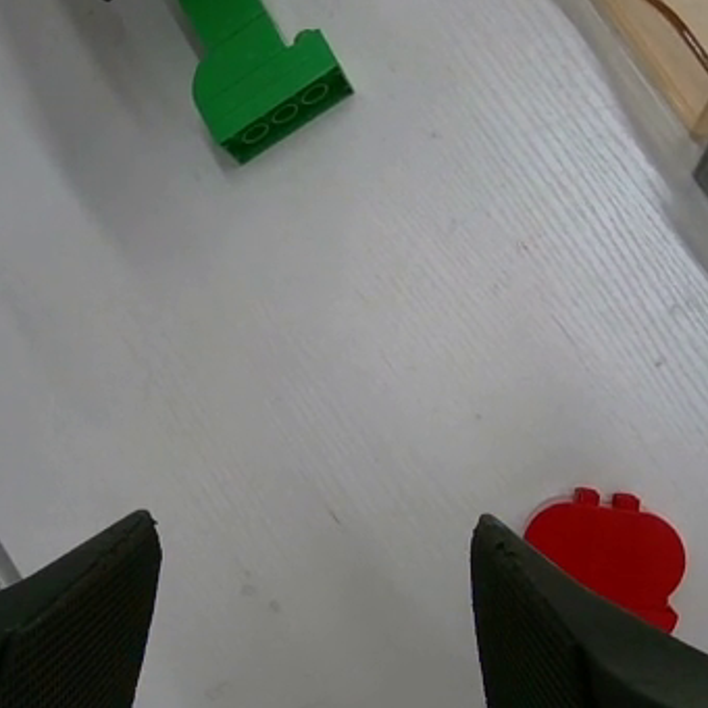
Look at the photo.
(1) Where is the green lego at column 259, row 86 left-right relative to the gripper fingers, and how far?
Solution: Left by 3.3 cm
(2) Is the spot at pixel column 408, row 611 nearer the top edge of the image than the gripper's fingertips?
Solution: No
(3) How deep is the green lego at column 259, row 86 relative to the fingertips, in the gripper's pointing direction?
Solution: 26.2 cm
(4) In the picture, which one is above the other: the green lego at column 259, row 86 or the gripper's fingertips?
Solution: The green lego at column 259, row 86
